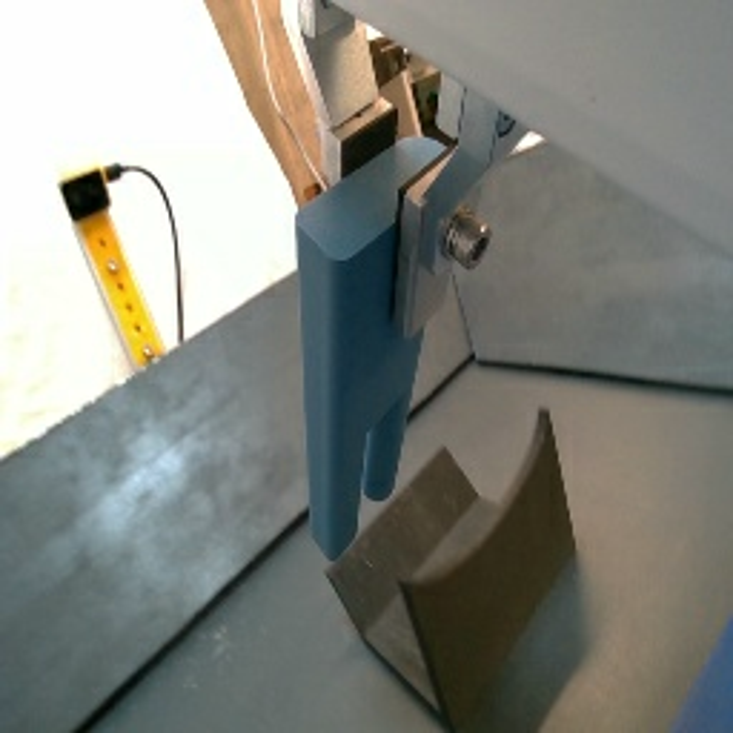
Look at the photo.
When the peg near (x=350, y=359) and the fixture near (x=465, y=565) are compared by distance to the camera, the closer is the peg.
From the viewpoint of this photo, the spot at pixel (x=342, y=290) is 0.12 m away.
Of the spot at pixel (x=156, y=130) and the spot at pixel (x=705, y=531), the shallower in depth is the spot at pixel (x=705, y=531).
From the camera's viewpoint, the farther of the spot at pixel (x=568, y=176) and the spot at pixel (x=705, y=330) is the spot at pixel (x=568, y=176).
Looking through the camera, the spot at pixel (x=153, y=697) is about 0.34 m away.
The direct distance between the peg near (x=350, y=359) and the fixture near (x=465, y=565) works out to 0.13 m.
